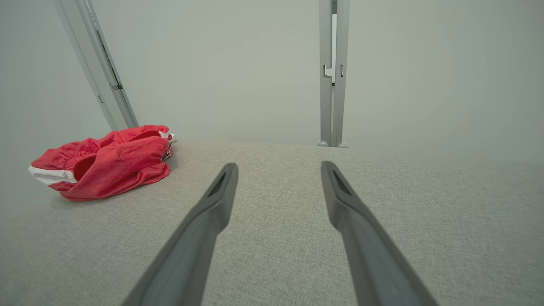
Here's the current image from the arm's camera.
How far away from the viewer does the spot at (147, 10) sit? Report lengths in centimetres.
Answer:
79.9 cm
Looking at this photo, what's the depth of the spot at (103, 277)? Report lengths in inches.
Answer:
9.4 in
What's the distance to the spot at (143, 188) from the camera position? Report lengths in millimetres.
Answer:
378 mm
